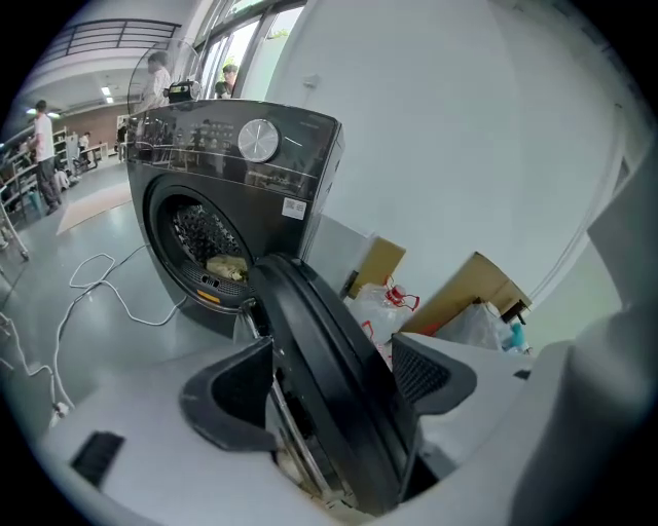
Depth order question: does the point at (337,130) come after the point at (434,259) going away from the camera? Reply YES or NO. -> NO
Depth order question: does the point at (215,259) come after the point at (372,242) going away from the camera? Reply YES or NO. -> NO
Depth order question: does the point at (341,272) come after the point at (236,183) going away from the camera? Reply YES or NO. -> YES
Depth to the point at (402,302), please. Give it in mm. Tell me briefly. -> Close to 662 millimeters.
